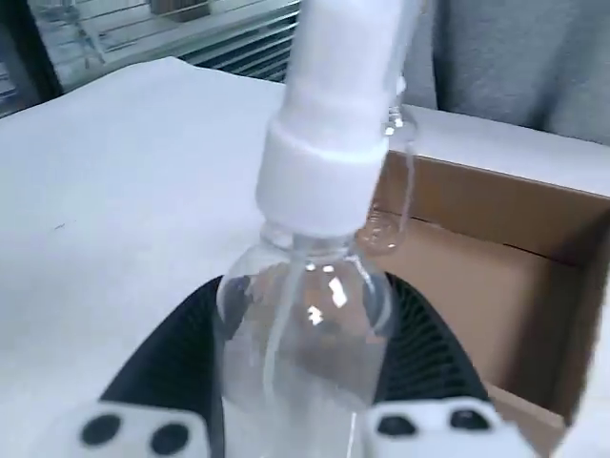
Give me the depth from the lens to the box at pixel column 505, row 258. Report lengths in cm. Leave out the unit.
29.1
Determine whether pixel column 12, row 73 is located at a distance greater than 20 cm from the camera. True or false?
True.
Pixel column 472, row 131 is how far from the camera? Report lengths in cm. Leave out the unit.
44.7
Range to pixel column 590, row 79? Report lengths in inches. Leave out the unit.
14.7
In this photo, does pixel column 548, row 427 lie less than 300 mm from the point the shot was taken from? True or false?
True.
